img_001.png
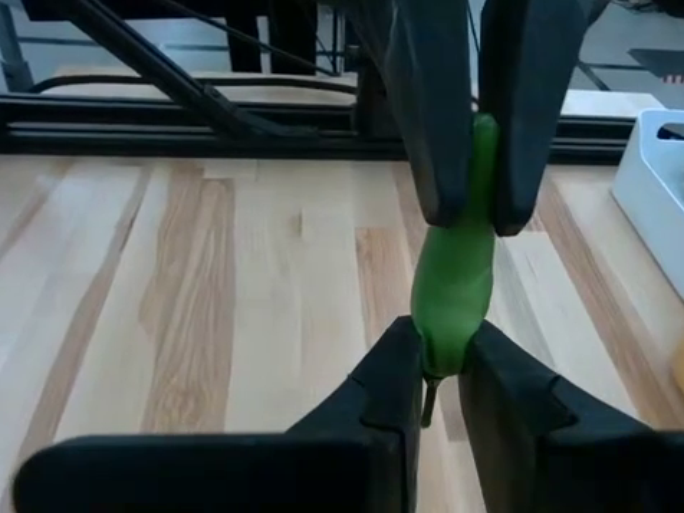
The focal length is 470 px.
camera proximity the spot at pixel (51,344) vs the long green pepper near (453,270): long green pepper near (453,270)
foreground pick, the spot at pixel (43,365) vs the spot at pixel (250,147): spot at pixel (43,365)
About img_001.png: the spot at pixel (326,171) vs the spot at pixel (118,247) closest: spot at pixel (118,247)
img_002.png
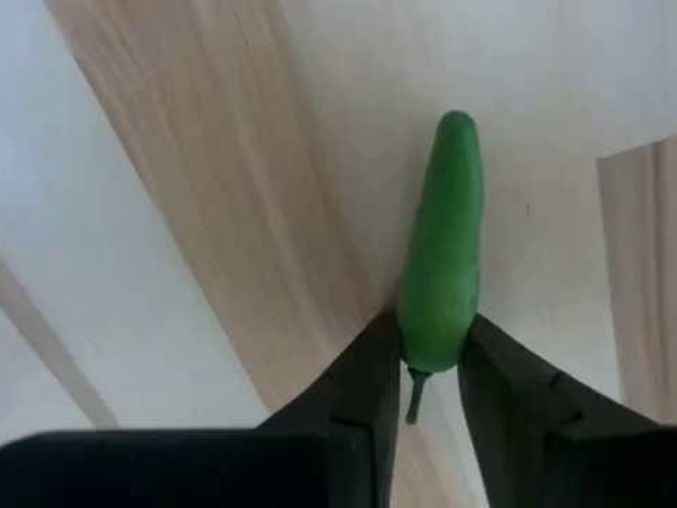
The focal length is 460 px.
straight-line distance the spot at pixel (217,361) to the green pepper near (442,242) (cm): 6.0
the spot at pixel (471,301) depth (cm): 9.1
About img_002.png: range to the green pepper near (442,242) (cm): 8.6
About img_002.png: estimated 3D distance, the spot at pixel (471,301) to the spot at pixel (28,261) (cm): 9.1
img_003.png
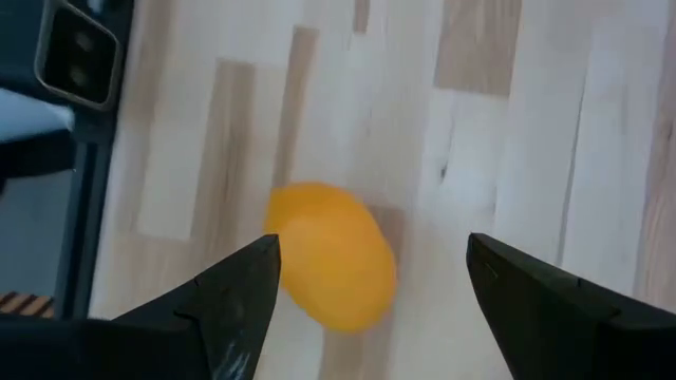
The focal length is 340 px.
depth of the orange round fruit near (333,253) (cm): 15.7
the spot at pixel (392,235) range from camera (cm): 20.2
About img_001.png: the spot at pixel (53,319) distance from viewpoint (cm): 33.0
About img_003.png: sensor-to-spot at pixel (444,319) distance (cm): 20.0
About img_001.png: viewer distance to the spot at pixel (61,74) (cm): 54.9
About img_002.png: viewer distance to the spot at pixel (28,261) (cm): 10.0
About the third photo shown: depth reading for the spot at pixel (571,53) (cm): 20.4
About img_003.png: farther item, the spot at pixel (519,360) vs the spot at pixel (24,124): spot at pixel (24,124)
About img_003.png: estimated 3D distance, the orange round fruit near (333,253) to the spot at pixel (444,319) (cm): 9.0
